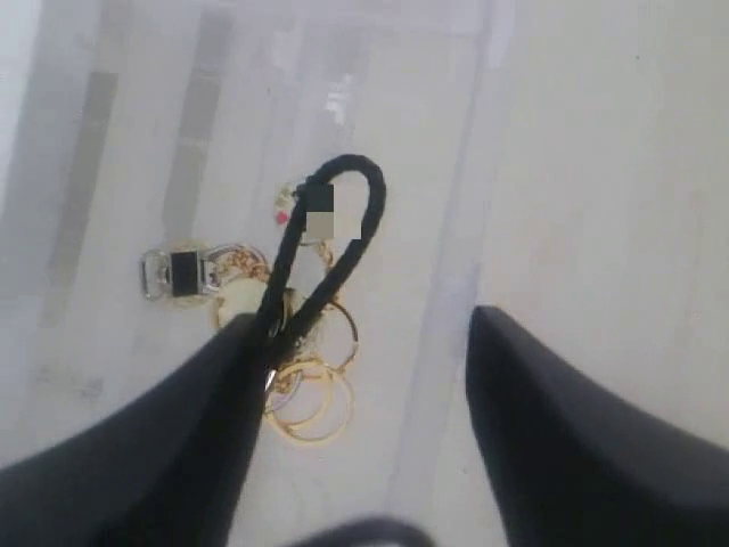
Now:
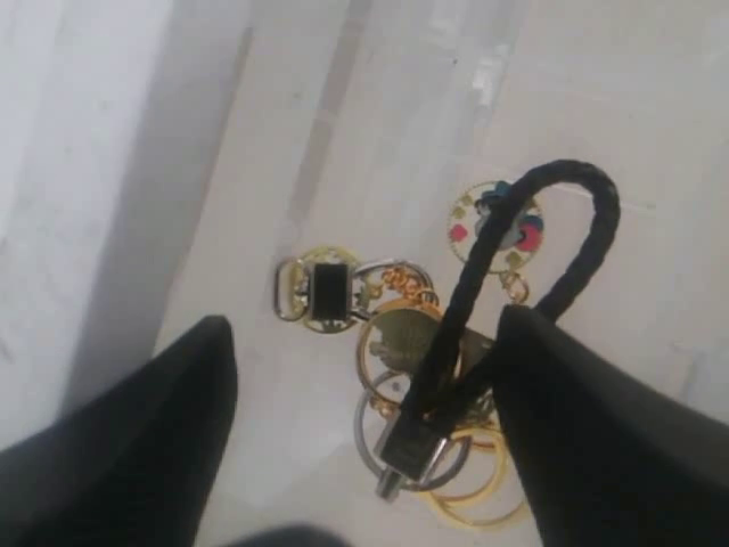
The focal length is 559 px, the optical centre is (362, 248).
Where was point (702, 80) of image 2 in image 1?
[508, 94]
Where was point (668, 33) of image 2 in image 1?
[480, 58]
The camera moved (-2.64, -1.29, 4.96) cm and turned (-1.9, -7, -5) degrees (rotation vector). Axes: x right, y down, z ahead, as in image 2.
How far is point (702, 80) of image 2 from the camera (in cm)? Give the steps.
Same point in image 1: (508, 94)
Lens distortion: small
Corrected for the turn = (508, 94) rotated by (1.9, 7, 5) degrees = (600, 84)
Parallax in x = 600 - 702 = -102 px
Pixels from centre = 600 - 362 = 238 px
Depth = (focal length × move right - pixels from centre × move ahead) / parallax = (559 × (-2.64) - 238 × 4.96) / (-102) = (-1475.76 - 1180.48) / (-102) = -2656.24 / (-102) = 26.0 cm
